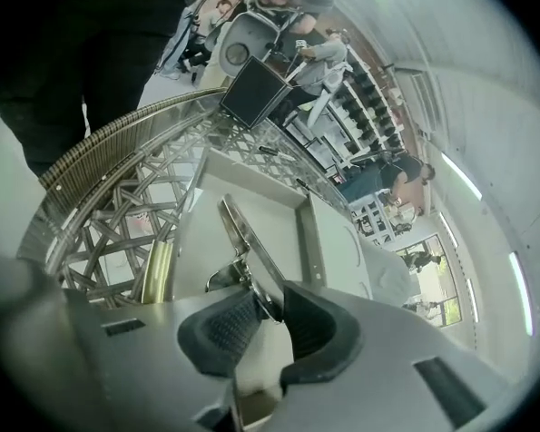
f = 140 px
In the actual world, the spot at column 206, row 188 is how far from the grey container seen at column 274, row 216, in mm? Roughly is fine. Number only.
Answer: 96
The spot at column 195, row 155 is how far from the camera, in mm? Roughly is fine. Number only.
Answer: 164
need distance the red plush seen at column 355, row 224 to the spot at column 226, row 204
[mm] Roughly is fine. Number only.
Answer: Not in this picture
